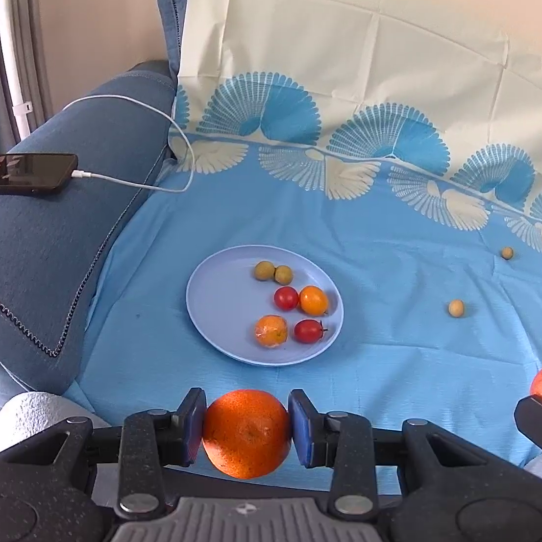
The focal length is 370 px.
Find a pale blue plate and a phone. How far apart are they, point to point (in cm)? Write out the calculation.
Pale blue plate: at (220, 300), depth ~ 46.5 cm
Phone: at (14, 174), depth ~ 34.1 cm
Gap across the image ~ 27.9 cm
Depth gap = 46.5 - 34.1 = 12.4 cm
Total distance = sqrt(gap across the image**2 + depth gap**2) = sqrt(27.9**2 + 12.4**2) = 30.5 cm
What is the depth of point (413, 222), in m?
0.643
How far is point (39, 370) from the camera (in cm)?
31.9
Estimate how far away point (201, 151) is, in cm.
72.0
